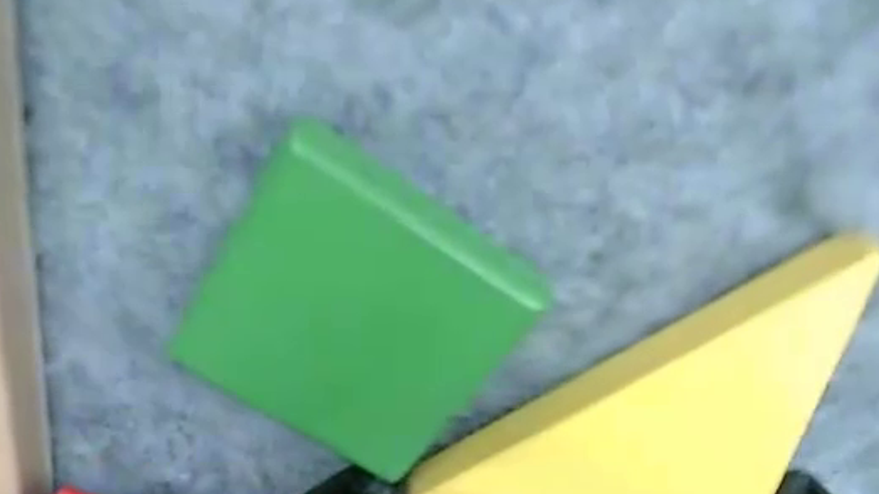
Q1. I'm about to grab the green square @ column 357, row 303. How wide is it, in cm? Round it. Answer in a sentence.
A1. The true width of the green square @ column 357, row 303 is 3 centimeters.

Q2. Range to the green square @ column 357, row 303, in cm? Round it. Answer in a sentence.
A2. The camera sees the green square @ column 357, row 303 at a depth of 9 centimeters.

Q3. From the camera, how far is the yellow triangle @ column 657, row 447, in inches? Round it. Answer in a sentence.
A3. Seen from the camera, the yellow triangle @ column 657, row 447 lies at a depth of 4 inches.

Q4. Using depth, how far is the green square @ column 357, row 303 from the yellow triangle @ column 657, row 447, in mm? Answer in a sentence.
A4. From the green square @ column 357, row 303 to the yellow triangle @ column 657, row 447 it is 43 millimeters.

